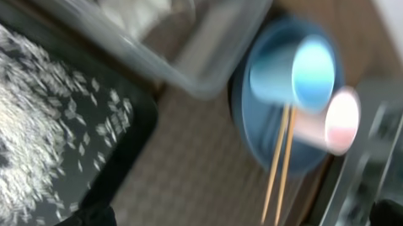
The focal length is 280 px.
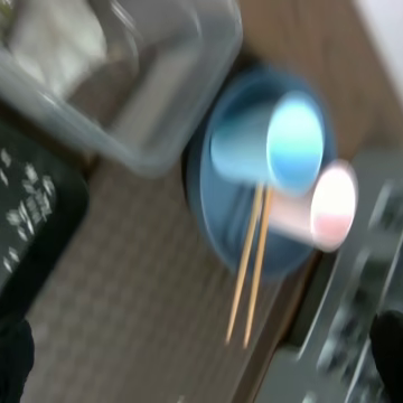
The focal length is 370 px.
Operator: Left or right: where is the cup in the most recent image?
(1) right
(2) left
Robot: 1
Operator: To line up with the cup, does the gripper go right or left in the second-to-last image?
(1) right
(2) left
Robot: 1
